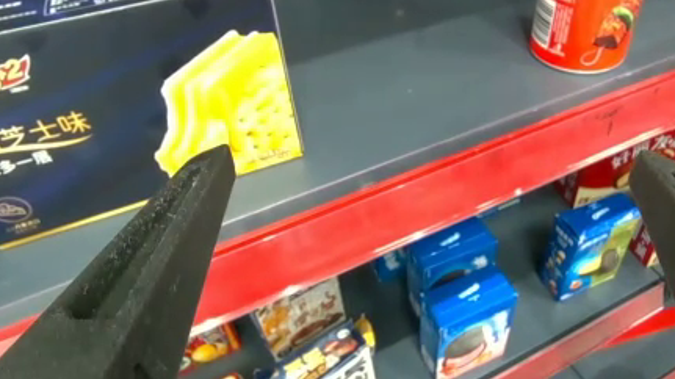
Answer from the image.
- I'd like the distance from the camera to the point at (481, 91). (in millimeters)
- 321 mm.
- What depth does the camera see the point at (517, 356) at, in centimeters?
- 59.5 cm.
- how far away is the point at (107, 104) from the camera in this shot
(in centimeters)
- 23.1 cm.
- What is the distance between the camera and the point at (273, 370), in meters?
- 0.466 m.
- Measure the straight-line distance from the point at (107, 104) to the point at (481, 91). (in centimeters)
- 21.2 cm.
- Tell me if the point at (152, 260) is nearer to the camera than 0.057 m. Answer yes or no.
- No.
